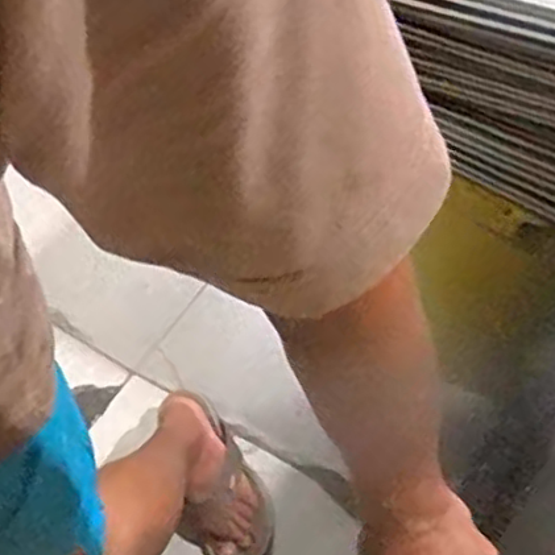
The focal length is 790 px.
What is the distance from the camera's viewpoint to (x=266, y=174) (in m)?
0.207

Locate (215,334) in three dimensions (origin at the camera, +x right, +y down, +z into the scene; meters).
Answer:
(-0.097, 0.089, 1.264)

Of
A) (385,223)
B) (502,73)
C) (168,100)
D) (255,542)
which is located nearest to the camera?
(168,100)

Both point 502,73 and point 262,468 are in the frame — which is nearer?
point 502,73

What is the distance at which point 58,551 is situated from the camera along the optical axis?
61.0 cm

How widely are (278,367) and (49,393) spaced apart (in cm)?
71.8

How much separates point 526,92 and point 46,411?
1.505 ft

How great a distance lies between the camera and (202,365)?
1268 mm

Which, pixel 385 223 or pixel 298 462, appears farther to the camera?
pixel 298 462

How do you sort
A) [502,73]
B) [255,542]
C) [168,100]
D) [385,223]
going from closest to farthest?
[168,100] < [385,223] < [502,73] < [255,542]

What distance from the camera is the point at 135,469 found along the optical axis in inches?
33.89

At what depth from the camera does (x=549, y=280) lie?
2.722 feet

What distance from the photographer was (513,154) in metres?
0.736

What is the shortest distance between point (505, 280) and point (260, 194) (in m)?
0.718

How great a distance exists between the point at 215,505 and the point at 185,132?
0.985 metres

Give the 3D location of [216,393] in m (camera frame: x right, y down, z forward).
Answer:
(-0.094, 0.181, 1.255)

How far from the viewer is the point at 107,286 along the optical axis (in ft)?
4.259

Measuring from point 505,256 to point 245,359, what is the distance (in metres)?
0.517

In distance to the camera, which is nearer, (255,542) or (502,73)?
(502,73)

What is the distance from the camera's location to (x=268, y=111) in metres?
0.192

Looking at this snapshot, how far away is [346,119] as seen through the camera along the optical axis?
20.6 centimetres

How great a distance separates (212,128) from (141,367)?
112.1cm

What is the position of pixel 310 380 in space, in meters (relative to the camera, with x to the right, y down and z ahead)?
(0.017, 0.050, 0.392)
